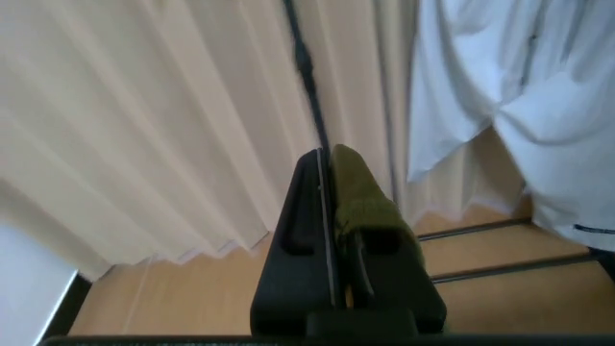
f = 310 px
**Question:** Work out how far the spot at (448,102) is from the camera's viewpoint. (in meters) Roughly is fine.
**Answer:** About 0.78 meters

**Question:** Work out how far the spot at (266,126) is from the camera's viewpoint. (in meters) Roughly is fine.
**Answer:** About 0.91 meters

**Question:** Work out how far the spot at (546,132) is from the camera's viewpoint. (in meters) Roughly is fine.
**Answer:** About 0.64 meters

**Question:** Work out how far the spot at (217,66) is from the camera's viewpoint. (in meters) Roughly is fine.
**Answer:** About 0.74 meters

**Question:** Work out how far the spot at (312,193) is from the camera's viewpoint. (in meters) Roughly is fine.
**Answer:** About 0.11 meters

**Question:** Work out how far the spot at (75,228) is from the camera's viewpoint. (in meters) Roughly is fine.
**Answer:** About 1.23 meters

